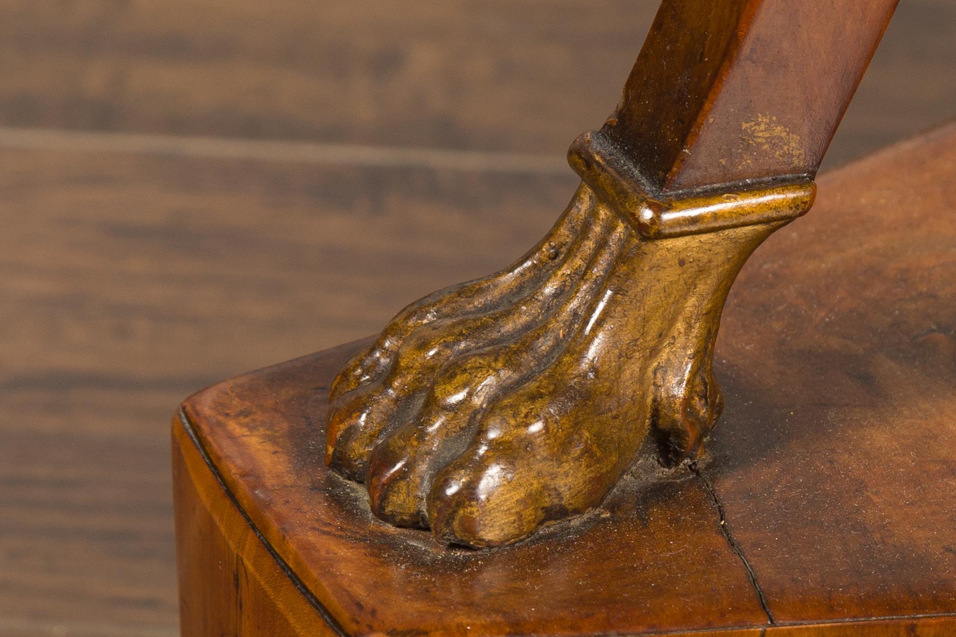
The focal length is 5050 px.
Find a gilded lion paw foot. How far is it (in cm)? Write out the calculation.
Pixel: (554, 364)
Endpoints: (370, 495), (811, 187)
Apparent span = sqrt((811 - 370)^2 + (495 - 187)^2) = 538 px
Physical span: about 6.7 cm
Distance from the camera = focal length * physical span / apparent span = 5050 * 6.7 / 538 = 62.9 cm
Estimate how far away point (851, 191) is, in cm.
70.9
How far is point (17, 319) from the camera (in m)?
0.886
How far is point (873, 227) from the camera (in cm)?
70.0
